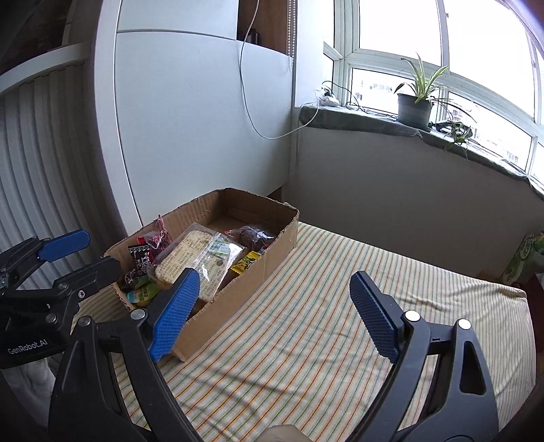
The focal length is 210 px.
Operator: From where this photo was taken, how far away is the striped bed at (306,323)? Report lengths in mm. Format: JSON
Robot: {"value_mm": 223}
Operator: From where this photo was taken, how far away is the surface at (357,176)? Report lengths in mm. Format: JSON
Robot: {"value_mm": 704}
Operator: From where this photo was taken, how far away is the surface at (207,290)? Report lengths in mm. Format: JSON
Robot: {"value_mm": 209}
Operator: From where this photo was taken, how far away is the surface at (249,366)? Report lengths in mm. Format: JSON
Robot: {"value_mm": 172}
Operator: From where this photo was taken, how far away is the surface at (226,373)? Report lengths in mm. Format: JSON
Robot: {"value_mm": 163}
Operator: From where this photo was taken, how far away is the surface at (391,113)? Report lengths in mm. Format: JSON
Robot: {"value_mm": 1102}
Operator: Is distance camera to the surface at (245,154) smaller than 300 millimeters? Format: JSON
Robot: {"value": false}
